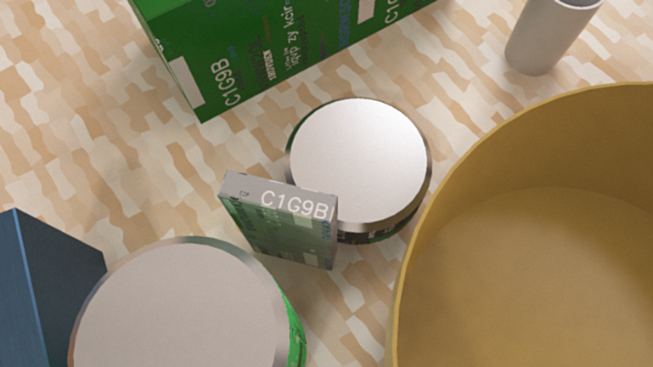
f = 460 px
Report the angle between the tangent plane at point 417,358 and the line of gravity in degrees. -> 90 deg
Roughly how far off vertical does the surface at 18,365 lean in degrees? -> 90 deg
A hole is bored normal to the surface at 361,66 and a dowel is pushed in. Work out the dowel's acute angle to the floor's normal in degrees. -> 0 deg
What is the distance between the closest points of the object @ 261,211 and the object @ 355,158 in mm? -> 5 mm
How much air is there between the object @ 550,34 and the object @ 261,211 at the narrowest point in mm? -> 180 mm
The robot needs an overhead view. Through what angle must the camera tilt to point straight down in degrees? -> 22 deg
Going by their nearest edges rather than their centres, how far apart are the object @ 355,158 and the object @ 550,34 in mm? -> 98 mm
